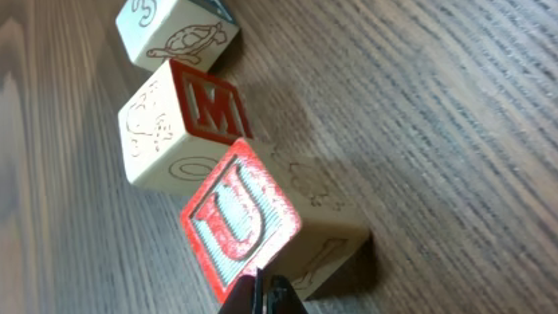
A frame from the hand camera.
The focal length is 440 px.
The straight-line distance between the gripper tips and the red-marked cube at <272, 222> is 1.6 cm.
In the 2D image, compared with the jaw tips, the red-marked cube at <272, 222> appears higher.
